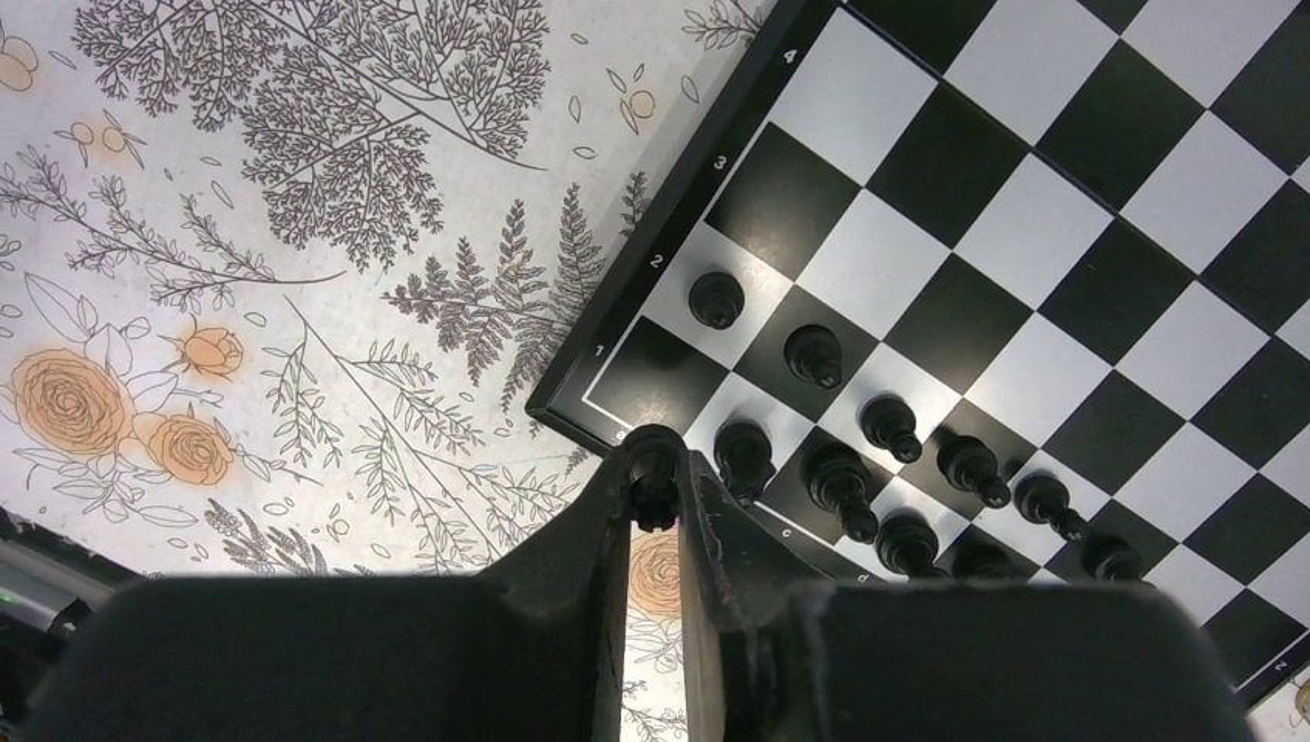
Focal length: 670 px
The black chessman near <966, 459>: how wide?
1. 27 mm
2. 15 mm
2

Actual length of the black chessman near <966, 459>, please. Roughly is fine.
25 mm.

